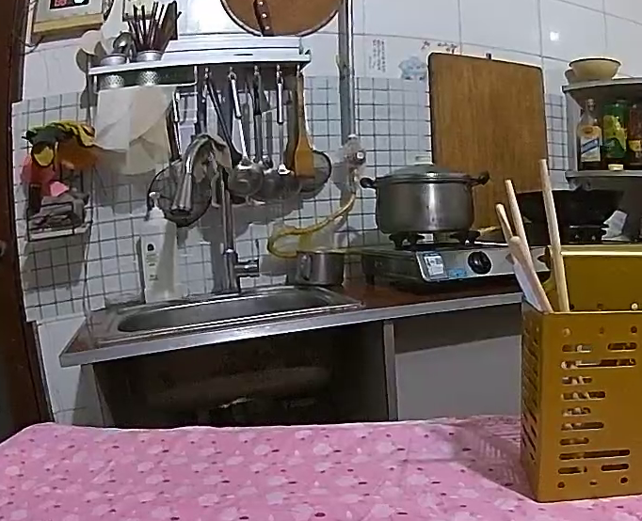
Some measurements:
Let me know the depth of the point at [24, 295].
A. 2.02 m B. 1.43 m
B. 1.43 m
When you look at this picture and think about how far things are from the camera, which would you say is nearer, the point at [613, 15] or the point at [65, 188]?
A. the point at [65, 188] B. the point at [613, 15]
A. the point at [65, 188]
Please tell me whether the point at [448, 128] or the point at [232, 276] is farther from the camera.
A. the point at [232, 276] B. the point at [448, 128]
B. the point at [448, 128]
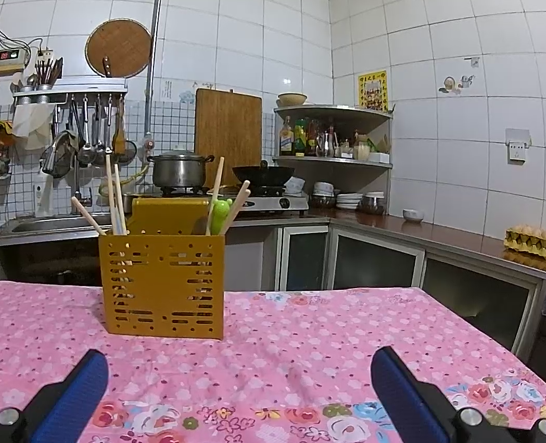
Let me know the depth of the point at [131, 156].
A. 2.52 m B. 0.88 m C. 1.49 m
C. 1.49 m
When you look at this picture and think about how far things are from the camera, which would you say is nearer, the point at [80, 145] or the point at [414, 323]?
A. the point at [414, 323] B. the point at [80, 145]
A. the point at [414, 323]
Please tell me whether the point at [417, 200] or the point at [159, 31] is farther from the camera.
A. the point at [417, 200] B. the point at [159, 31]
A. the point at [417, 200]
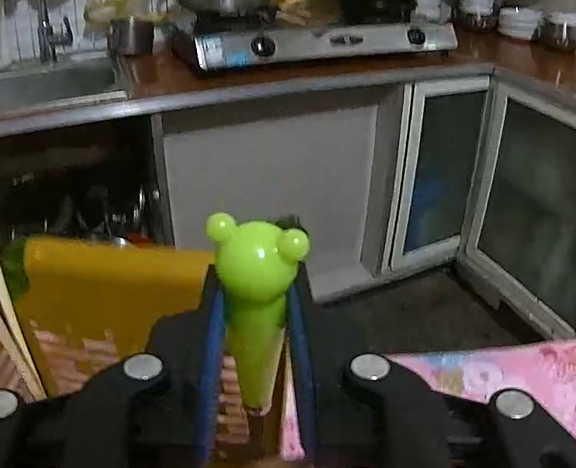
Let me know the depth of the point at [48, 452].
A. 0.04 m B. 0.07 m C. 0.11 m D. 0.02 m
B. 0.07 m
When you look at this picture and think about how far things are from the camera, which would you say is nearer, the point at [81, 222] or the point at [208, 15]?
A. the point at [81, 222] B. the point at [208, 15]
B. the point at [208, 15]
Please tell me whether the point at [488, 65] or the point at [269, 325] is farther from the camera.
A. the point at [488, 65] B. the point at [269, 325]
A. the point at [488, 65]
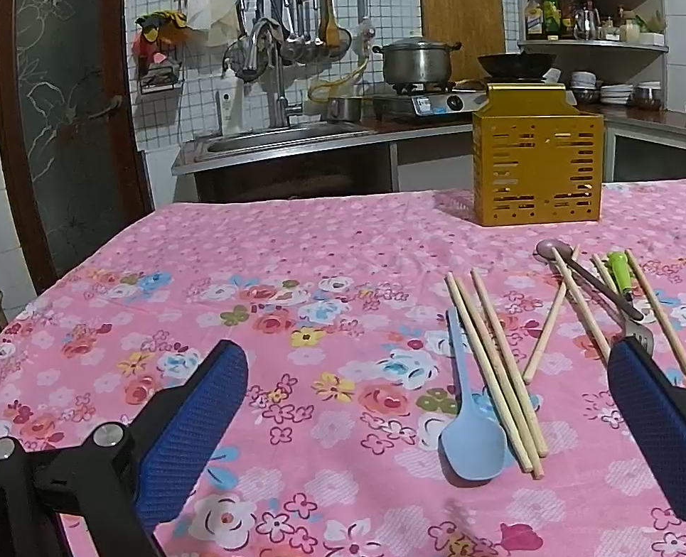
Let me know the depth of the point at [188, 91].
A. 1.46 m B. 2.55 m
A. 1.46 m
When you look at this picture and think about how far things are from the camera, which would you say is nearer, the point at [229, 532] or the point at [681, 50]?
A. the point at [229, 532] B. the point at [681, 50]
A. the point at [229, 532]
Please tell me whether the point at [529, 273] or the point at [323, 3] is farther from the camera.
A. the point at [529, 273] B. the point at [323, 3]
B. the point at [323, 3]
